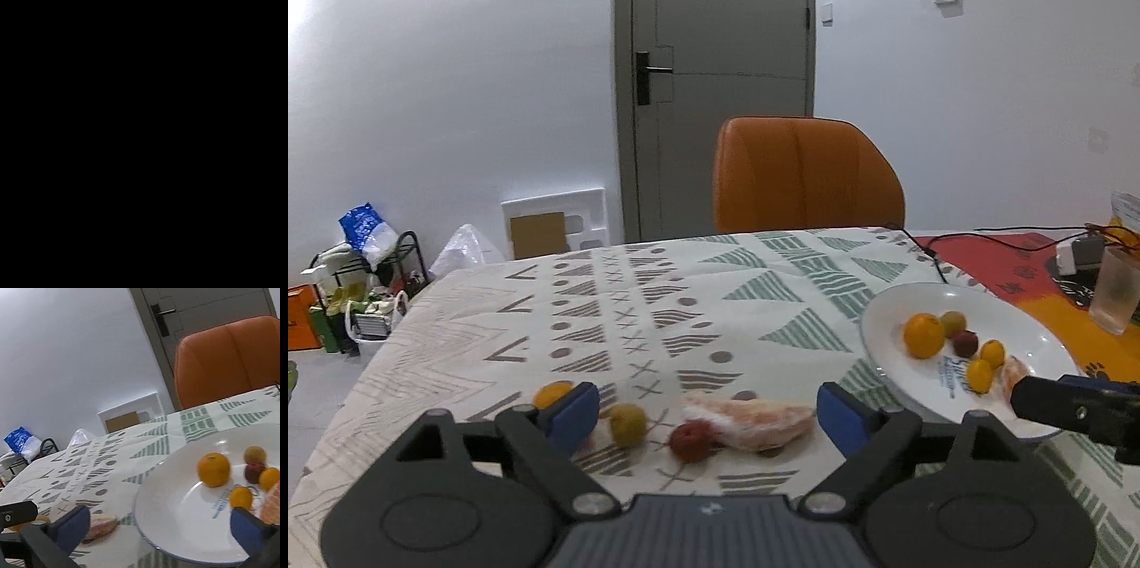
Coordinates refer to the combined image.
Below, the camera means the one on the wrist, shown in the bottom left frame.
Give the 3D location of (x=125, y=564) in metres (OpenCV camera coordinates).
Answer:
(-0.015, 0.127, 0.218)

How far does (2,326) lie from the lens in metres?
1.73

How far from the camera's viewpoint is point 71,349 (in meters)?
1.74

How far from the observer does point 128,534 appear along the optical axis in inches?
10.14

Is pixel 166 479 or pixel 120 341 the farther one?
pixel 120 341

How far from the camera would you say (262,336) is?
0.72 meters

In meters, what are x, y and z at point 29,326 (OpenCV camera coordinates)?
(-0.834, -0.763, 1.710)

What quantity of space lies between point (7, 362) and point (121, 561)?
2028 mm

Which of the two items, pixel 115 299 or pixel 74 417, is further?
pixel 74 417

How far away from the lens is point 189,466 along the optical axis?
0.976ft

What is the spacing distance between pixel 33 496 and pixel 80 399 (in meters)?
1.46

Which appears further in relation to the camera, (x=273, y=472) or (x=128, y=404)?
(x=128, y=404)

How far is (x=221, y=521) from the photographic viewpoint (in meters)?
0.22

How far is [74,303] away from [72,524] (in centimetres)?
180.8

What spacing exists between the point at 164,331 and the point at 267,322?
0.96 meters

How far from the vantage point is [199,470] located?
0.27m

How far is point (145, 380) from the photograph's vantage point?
5.696 feet
